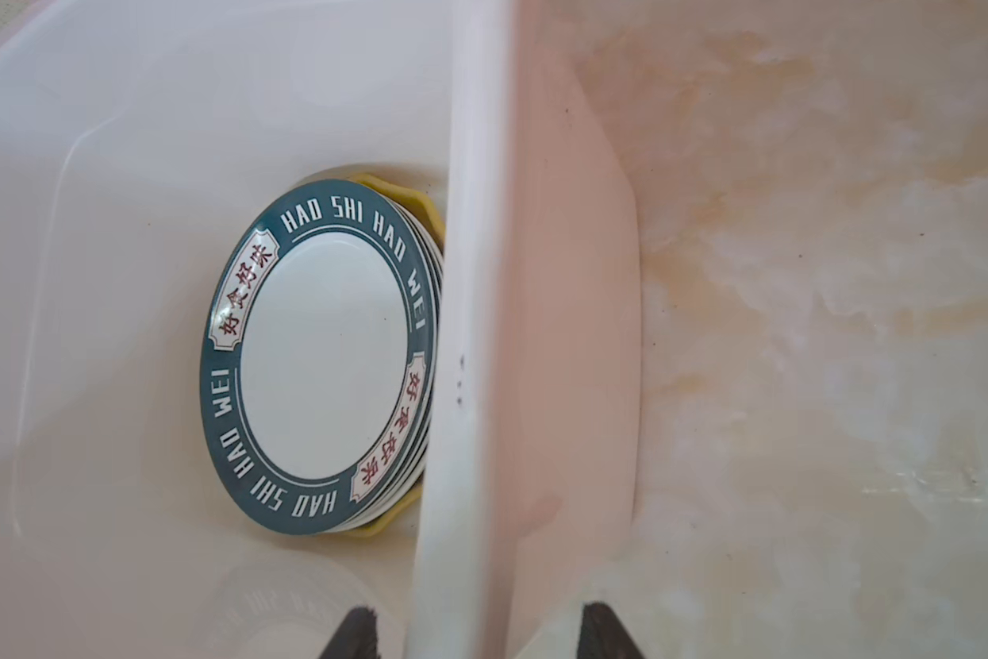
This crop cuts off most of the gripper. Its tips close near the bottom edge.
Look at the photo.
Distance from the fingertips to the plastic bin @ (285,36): 21.9 centimeters.
